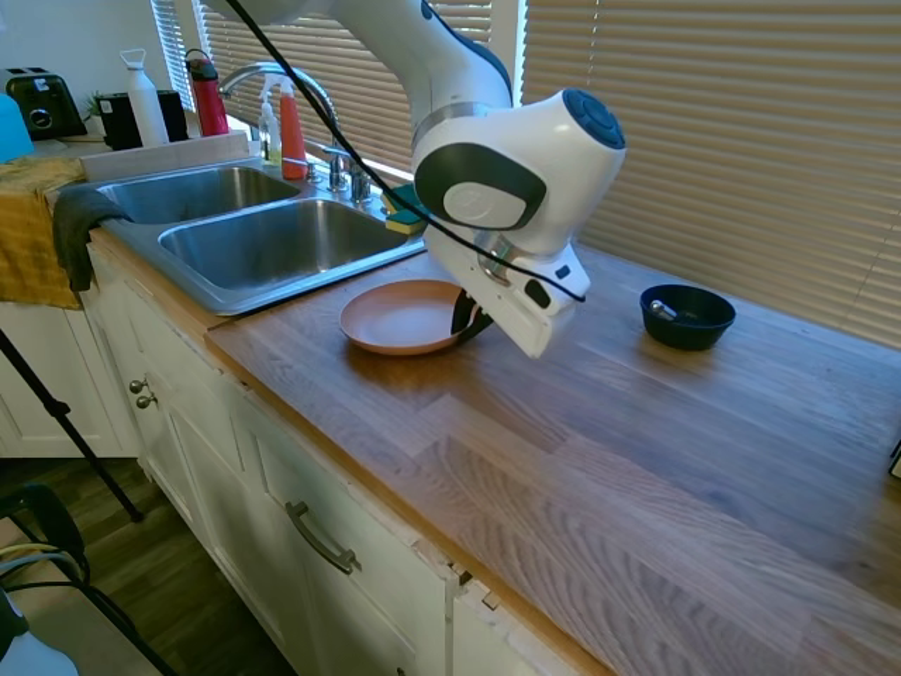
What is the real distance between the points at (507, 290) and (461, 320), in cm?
10.1
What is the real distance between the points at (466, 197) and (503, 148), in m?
0.047
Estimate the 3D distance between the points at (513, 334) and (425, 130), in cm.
24.6
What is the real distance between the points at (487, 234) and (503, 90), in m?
0.129
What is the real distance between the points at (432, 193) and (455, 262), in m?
0.180
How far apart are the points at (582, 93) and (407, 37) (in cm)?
15.2
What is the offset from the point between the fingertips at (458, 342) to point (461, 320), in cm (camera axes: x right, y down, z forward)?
0.3, -2.8, -4.1
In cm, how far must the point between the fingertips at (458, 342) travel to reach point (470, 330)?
5.1
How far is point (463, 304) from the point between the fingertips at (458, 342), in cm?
7.4
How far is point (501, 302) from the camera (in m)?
0.603
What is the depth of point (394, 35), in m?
0.459
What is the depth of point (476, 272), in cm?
61.1
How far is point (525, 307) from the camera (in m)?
0.586
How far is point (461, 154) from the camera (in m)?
0.429
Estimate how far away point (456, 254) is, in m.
0.620
